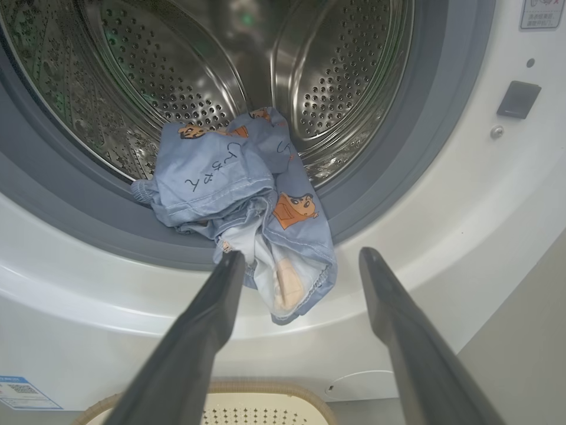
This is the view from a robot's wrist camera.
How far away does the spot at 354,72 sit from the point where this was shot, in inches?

18.0 inches

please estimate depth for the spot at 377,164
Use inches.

8.2 inches

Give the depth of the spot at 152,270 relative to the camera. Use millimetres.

255 millimetres

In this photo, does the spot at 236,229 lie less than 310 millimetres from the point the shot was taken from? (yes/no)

Yes

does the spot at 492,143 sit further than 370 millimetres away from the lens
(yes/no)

No

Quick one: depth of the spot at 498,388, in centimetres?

43.9 centimetres

